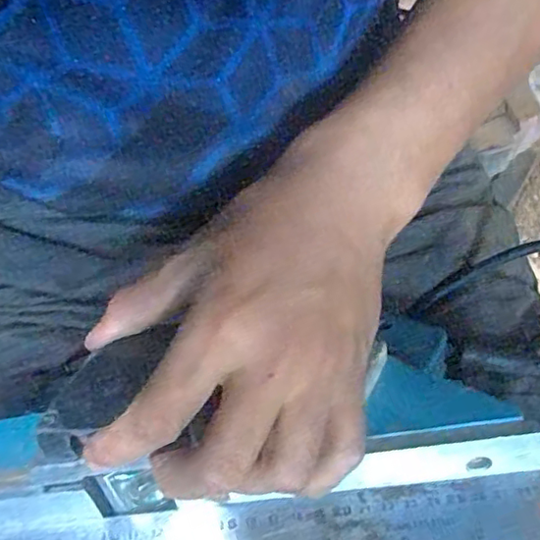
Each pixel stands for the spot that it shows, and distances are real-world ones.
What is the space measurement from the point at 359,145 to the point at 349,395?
101 mm

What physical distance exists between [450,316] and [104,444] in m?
0.200

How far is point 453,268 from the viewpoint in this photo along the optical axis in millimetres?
349

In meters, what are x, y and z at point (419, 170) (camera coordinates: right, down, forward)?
(0.065, -0.042, 0.258)

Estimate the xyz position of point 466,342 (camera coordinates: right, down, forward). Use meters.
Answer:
(0.112, 0.041, 0.333)

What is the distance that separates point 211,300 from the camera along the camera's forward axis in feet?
0.721

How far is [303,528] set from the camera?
257 mm

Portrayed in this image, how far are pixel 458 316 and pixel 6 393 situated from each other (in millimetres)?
252

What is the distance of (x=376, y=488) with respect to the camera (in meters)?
0.264

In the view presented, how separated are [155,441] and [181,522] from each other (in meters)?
0.067

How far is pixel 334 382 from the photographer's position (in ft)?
0.749

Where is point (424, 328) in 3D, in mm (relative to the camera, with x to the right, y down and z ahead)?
(88, 33, 335)

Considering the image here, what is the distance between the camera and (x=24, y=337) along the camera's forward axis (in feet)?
1.164

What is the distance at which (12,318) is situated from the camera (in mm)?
358

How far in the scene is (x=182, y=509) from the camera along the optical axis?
26.9 cm

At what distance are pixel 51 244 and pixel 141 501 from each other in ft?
0.523

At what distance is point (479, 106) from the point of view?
0.859ft
